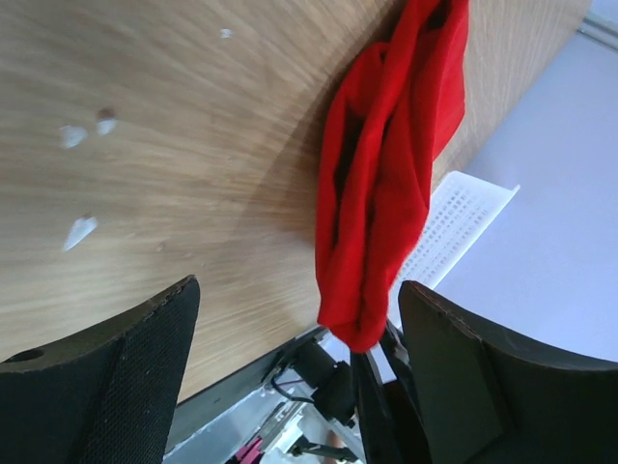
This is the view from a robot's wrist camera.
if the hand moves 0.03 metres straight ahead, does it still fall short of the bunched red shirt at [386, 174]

Yes.

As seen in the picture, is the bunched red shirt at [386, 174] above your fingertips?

Yes.

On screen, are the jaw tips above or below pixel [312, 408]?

In the picture, the jaw tips are above pixel [312, 408].

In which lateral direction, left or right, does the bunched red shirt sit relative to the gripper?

Hmm, right.

